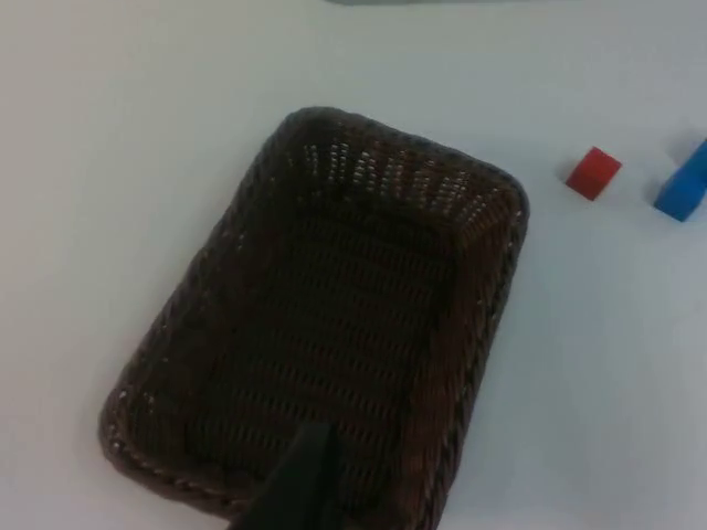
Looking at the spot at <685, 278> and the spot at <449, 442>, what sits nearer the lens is the spot at <449, 442>.
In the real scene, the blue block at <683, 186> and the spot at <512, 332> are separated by 20.6 centimetres, point to point.
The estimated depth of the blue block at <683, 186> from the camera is 57.0 centimetres.
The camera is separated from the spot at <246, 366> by 45.6 centimetres.
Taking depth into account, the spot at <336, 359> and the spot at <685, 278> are 30.1 centimetres apart.
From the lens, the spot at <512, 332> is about 50.5 centimetres away.
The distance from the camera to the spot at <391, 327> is 48.4 centimetres.
